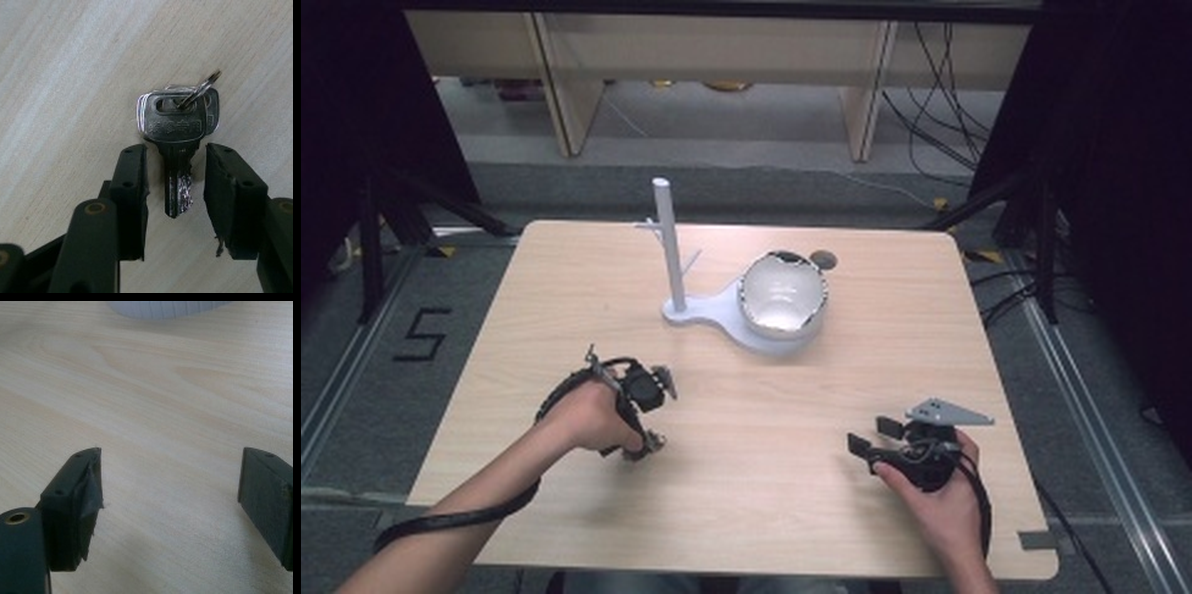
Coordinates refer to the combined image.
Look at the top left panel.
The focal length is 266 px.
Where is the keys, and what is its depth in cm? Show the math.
Position in the image: (179, 125)
Endpoints: (178, 86), (178, 215)
Apparent size = 215 - 86 = 129 px
Physical size ~ 5.1 cm
Depth = focal length * physical size / apparent size = 266 * 5.1 / 129 = 10.5 cm
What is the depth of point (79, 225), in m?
0.062
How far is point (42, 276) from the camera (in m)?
0.060
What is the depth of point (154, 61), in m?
0.106
